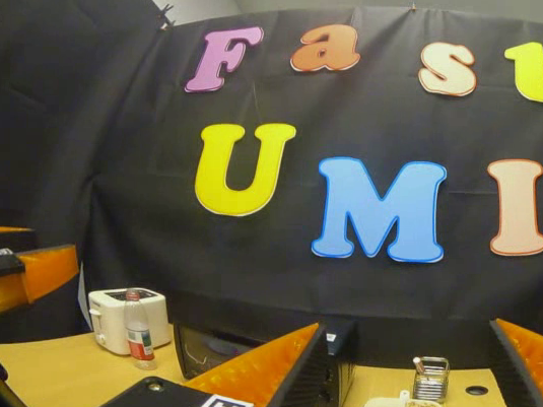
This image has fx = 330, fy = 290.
Question: Depth estimate for point (427, 178), please.
Answer: I'd estimate 77 centimetres.

Question: Give the 3D distance separating point (332, 13) and point (149, 147).
Answer: They're about 91 centimetres apart.

Question: Estimate how far from the lens point (197, 281) is.
Answer: Somewhere near 101 centimetres.

Question: How far is it from point (234, 176) over to point (430, 383)?
Answer: It comes to 82 centimetres.

Question: Can you measure point (427, 178) to point (197, 281)?
Answer: ~78 centimetres

Question: From where this photo was taken, how far away is point (332, 13)?
Answer: Estimated at 109 centimetres.

Question: Does the camera see point (234, 176) from a shorter distance than point (379, 219)? (Y/N)
Answer: N

Question: Range to point (430, 383)?
Answer: Somewhere near 54 centimetres.

